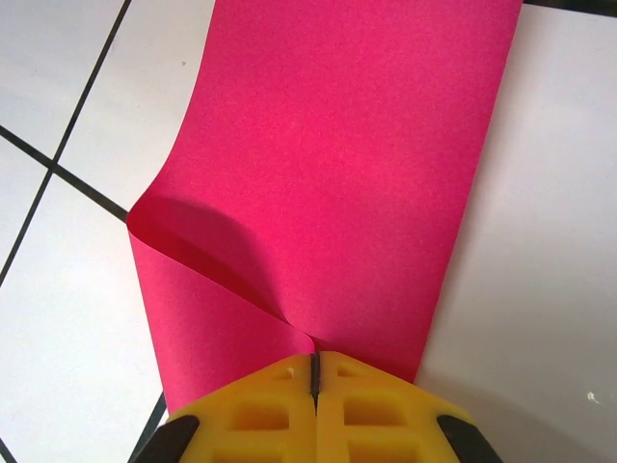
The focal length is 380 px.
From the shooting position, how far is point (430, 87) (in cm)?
9.4

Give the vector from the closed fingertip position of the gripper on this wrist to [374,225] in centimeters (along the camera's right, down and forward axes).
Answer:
(1.4, -3.7, 0.1)

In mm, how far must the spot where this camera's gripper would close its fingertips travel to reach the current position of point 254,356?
19

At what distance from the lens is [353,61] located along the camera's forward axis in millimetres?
104

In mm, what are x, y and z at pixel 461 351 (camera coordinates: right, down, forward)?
(34, 26, 85)

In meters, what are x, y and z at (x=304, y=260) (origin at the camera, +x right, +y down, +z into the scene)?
(-0.001, 0.007, 0.101)

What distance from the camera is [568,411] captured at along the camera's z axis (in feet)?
0.25

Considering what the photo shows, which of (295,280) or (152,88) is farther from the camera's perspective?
(152,88)

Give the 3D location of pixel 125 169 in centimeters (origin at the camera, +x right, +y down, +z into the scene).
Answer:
(-6.6, -2.4, 13.8)

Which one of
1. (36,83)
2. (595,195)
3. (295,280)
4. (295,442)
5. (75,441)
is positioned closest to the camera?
(295,442)

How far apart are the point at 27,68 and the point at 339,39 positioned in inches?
6.15

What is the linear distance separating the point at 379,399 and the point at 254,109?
87 millimetres

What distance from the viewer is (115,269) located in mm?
133

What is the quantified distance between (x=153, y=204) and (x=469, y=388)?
0.346 ft

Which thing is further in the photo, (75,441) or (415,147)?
(75,441)

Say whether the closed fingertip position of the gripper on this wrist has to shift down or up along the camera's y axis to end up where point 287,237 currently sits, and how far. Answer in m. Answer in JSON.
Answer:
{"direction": "up", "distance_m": 0.034}

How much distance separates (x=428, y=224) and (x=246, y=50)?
3.15 inches

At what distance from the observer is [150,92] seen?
13.8 centimetres

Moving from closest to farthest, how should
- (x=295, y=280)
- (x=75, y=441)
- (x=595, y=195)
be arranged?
(x=595, y=195)
(x=295, y=280)
(x=75, y=441)

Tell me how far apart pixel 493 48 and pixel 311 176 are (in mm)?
53

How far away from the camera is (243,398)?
7.0 centimetres

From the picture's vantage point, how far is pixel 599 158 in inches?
3.13

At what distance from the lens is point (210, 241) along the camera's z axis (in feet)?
0.38

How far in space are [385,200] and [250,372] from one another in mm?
57

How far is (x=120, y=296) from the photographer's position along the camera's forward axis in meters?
0.13

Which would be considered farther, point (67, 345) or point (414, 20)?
point (67, 345)

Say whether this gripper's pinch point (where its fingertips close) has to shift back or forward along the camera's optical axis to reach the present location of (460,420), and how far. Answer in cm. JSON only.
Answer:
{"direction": "back", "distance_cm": 3.2}
